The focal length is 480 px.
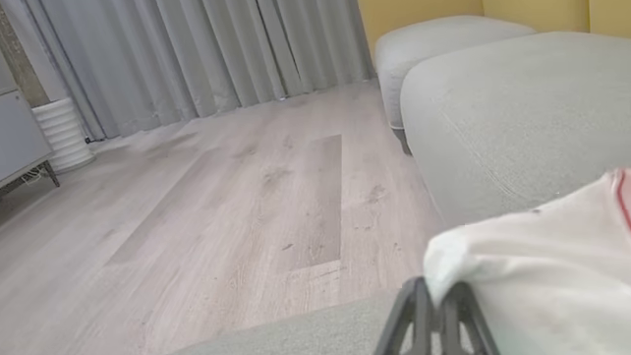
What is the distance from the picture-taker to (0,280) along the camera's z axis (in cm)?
170.1

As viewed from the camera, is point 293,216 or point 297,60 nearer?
point 293,216

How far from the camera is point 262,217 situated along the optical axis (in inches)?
61.75

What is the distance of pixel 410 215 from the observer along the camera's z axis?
128.1 cm

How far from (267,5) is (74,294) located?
2.510 meters

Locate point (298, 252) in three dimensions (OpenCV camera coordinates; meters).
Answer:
(-0.044, 0.195, 1.280)

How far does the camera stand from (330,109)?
288.9 centimetres

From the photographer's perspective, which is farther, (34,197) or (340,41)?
(340,41)

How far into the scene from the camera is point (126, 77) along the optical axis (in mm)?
3668

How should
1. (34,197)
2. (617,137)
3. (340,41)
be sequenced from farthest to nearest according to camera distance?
(340,41)
(34,197)
(617,137)

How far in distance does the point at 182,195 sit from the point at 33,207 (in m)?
0.873

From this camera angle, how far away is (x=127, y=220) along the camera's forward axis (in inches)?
75.61

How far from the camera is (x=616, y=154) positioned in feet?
1.574

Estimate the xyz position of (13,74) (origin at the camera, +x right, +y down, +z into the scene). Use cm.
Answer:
(-157.8, -52.8, 305.1)

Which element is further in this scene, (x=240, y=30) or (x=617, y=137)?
(x=240, y=30)

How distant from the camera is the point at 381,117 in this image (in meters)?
2.408

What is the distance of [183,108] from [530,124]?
331.3cm

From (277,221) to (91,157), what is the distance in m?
2.117

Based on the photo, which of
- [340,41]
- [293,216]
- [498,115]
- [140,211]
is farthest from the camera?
[340,41]

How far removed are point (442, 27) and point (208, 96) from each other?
2023 millimetres

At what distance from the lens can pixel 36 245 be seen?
6.380ft

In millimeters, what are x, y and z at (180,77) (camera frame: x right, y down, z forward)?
(-873, -653, 3644)

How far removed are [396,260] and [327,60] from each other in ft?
8.664
